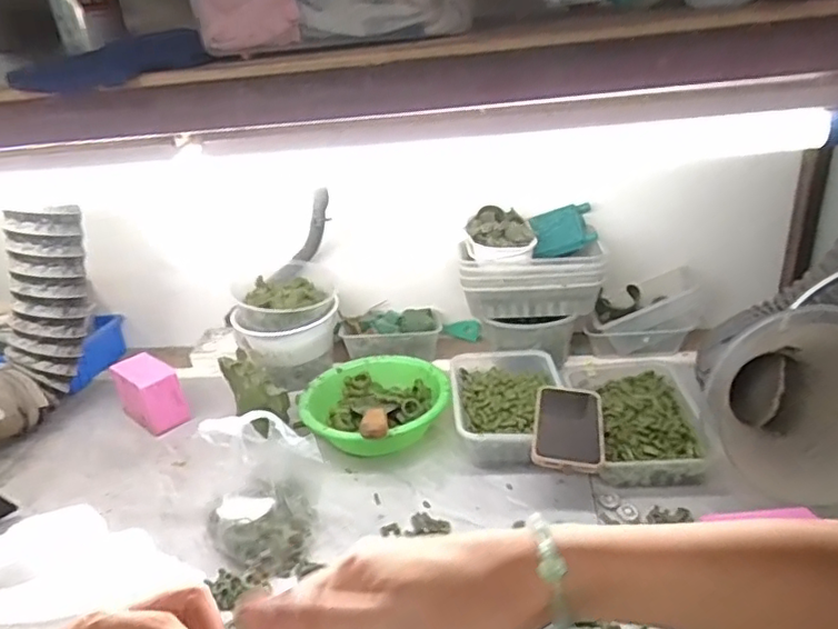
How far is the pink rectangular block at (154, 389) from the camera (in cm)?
94.3
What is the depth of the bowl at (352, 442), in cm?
85.8
